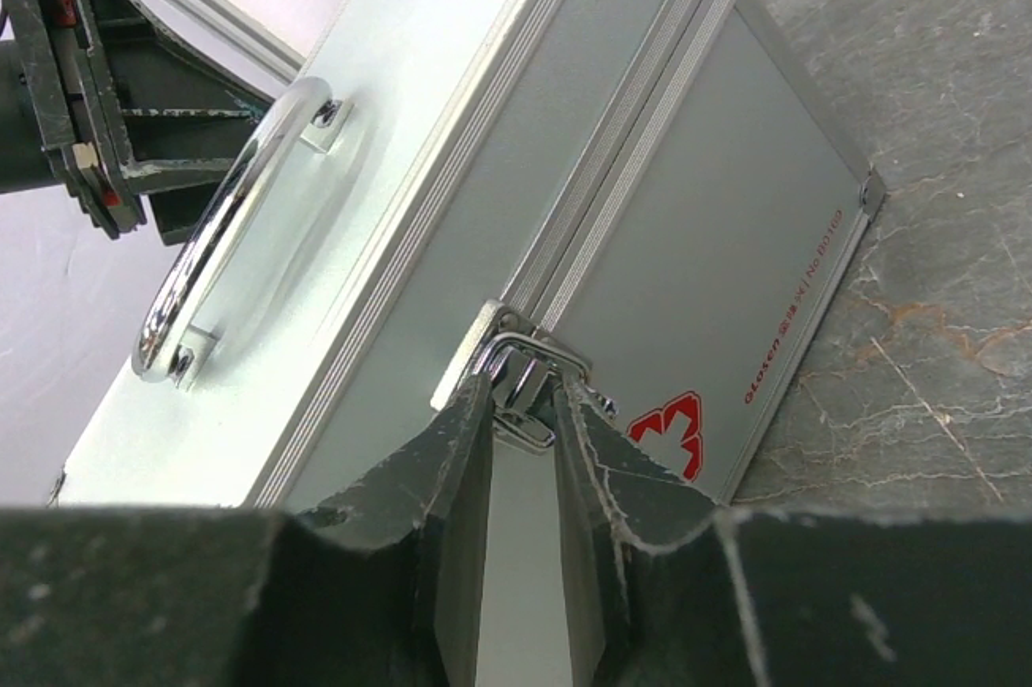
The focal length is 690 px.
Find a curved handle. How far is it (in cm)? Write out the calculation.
Position in the image: (306, 116)
Endpoints: (145, 379), (325, 82)
Size in the image = sqrt((325 - 145)**2 + (379 - 82)**2) = 347 px
True size ~ 9.1 cm
Distance from the camera = focal length * true size / size in the image = 690 * 9.1 / 347 = 18.1 cm
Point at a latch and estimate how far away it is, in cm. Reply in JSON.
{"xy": [510, 350], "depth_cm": 15.5}
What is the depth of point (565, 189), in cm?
16.2
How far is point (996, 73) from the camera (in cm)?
24.0
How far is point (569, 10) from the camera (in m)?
0.15
